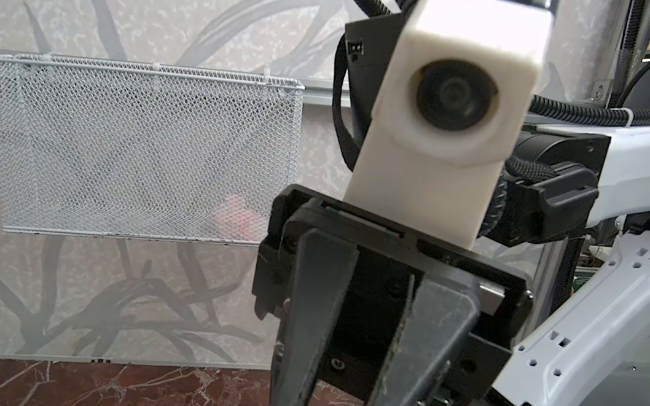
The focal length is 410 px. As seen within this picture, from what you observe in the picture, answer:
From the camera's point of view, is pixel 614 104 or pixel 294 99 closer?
pixel 294 99

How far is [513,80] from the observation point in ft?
0.316

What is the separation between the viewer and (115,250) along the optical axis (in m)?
0.589

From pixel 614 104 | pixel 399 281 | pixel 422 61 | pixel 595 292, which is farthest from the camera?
pixel 614 104

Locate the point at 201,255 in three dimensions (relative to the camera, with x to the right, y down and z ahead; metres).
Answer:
(-0.191, 0.077, 0.612)

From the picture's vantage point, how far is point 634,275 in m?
0.371

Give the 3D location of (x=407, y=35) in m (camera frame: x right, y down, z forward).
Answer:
(0.017, -0.034, 0.099)

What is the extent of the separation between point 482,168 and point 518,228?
0.127m

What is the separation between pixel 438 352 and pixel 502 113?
0.063 metres

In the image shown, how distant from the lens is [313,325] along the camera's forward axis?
0.401 ft

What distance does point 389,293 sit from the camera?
0.485 feet

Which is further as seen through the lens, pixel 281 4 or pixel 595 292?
pixel 281 4

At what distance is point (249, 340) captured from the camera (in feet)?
2.153

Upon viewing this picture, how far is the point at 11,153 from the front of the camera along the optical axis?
0.452m

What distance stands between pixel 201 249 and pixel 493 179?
0.538 m

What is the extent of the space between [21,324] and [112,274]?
168 millimetres

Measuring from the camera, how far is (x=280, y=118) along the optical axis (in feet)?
1.761

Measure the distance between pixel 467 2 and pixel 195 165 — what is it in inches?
19.78

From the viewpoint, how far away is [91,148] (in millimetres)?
530

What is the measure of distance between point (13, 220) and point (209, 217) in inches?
8.89

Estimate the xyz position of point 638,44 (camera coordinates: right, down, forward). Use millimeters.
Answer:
(390, -181, 594)

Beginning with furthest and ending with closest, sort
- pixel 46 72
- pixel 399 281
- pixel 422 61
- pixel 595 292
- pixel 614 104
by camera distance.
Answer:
pixel 614 104 → pixel 46 72 → pixel 595 292 → pixel 399 281 → pixel 422 61

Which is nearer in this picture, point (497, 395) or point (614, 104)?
point (497, 395)
